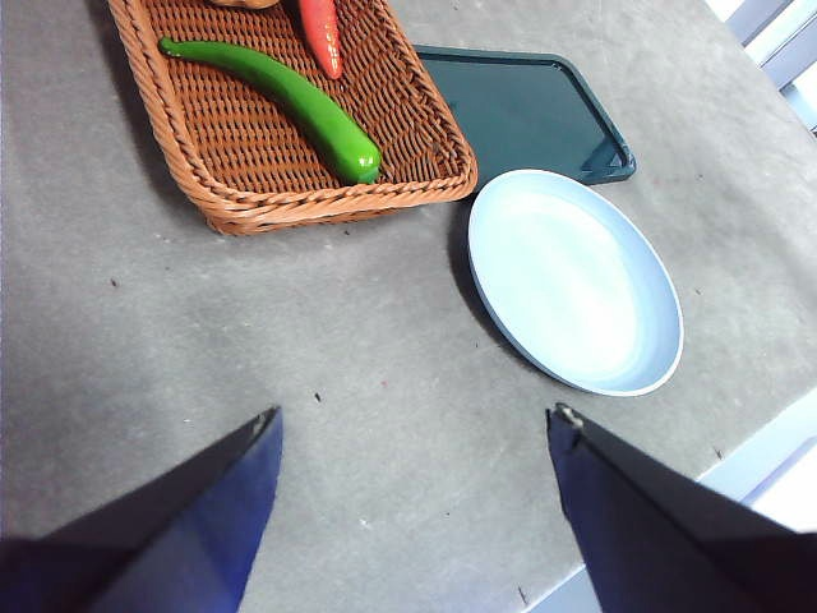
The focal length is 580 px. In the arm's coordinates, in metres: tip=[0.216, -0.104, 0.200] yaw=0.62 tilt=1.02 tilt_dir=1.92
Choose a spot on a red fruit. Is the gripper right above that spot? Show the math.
Red fruit: at (322, 32)
Spot straight below the gripper: (256, 588)
Gap right in the picture: about -0.018 m (measured parallel to the ground, though from here the point appears right of the landing spot)
Gap up in the picture: about 0.363 m
Picture right, in the arm's axes = (cos(yaw), sin(yaw)) = (cos(0.62), sin(0.62)) = (0.814, 0.581)
Picture up, in the arm's axes = (-sin(yaw), cos(yaw)) = (-0.581, 0.814)
Move = gap right * picture right + gap up * picture up = -0.018 * (0.814, 0.581) + 0.363 * (-0.581, 0.814) = (-0.226, 0.285) m
Goal = tip + move = (0.216, -0.104) + (-0.226, 0.285) = (-0.010, 0.181) m
Length of the move = sqrt((-0.226)^2 + 0.285^2) = 0.364 m
Lined up (within 0.02 m)? 0.364 >= 0.02, so no
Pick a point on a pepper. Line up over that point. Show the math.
Pepper: at (284, 92)
Spot straight below the gripper: (256, 588)
Gap right in the picture: about -0.036 m (measured parallel to the ground, though from here the point appears right of the landing spot)
Gap up in the picture: about 0.285 m
Picture right, in the arm's axes = (cos(yaw), sin(yaw)) = (cos(0.62), sin(0.62)) = (0.814, 0.581)
Picture up, in the arm's axes = (-sin(yaw), cos(yaw)) = (-0.581, 0.814)
Move = gap right * picture right + gap up * picture up = -0.036 * (0.814, 0.581) + 0.285 * (-0.581, 0.814) = (-0.195, 0.211) m
Goal = tip + move = (0.216, -0.104) + (-0.195, 0.211) = (0.021, 0.107) m
Length of the move = sqrt((-0.195)^2 + 0.211^2) = 0.287 m
Lined up before moving (within 0.02 m)? 0.287 >= 0.02, so no
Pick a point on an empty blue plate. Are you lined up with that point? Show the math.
Empty blue plate: at (575, 284)
Spot straight below the gripper: (256, 588)
Gap right in the picture: about 0.216 m
Gap up in the picture: about 0.235 m
Picture right, in the arm's axes = (cos(yaw), sin(yaw)) = (cos(0.62), sin(0.62)) = (0.814, 0.581)
Picture up, in the arm's axes = (-sin(yaw), cos(yaw)) = (-0.581, 0.814)
Move = gap right * picture right + gap up * picture up = 0.216 * (0.814, 0.581) + 0.235 * (-0.581, 0.814) = (0.039, 0.317) m
Goal = tip + move = (0.216, -0.104) + (0.039, 0.317) = (0.255, 0.213) m
Length of the move = sqrt(0.039^2 + 0.317^2) = 0.319 m
Lined up (within 0.02 m)? 0.319 >= 0.02, so no
